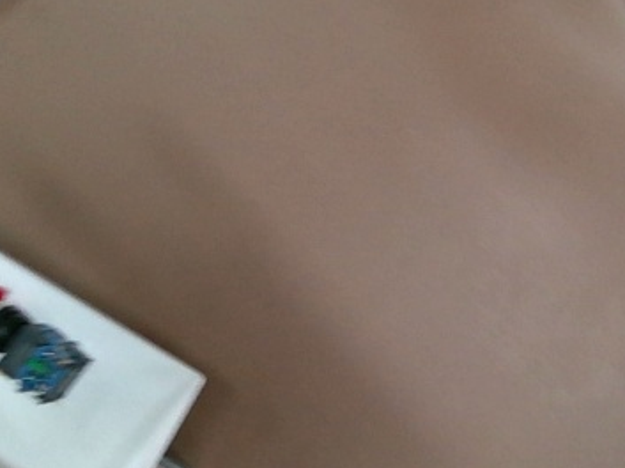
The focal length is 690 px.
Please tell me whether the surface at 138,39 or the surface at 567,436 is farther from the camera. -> the surface at 138,39
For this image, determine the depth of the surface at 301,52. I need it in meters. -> 0.612m
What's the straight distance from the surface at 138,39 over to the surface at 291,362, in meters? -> 0.319m
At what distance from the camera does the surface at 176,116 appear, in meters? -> 0.625m
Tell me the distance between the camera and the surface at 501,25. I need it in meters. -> 0.583m
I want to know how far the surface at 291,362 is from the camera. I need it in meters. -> 0.584m
